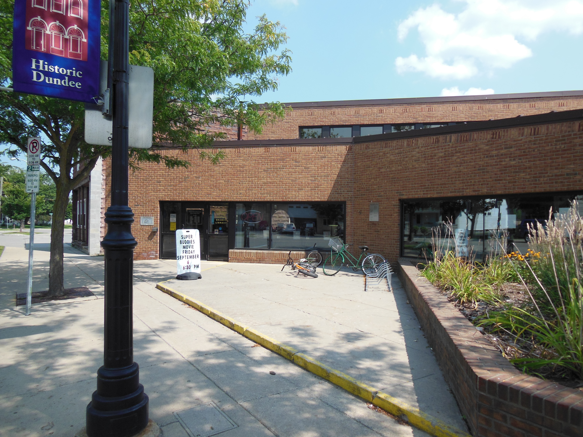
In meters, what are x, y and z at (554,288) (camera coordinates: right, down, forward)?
(3.09, 0.83, 4.39)

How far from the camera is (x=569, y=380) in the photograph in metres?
3.11

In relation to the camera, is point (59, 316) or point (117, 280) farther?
point (59, 316)

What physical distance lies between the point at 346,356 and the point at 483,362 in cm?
199

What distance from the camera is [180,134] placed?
10.5m

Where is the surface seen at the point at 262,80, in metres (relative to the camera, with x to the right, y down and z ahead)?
(-0.83, -3.97, 10.74)

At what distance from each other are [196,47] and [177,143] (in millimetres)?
3583

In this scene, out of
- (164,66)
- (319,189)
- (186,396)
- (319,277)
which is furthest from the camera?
(319,189)

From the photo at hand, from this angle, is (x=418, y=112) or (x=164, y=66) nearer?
(x=164, y=66)

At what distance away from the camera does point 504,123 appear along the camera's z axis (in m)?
10.3

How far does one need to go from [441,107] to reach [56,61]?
58.3 feet

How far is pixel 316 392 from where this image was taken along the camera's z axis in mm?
4102

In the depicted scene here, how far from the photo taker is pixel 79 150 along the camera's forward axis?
998 cm

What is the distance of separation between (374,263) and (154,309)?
21.6 feet

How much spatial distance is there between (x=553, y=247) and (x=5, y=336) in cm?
790

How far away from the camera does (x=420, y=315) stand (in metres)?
6.56

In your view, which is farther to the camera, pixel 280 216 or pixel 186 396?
pixel 280 216

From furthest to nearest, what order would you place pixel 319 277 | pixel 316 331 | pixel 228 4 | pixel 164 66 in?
pixel 319 277 → pixel 228 4 → pixel 164 66 → pixel 316 331

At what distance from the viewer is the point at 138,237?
15664 millimetres

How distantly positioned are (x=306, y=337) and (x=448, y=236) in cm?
751

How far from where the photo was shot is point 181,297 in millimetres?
8492

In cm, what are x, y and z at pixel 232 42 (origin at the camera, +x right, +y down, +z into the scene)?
(-157, -467, 993)

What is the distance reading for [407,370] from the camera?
4.53 metres
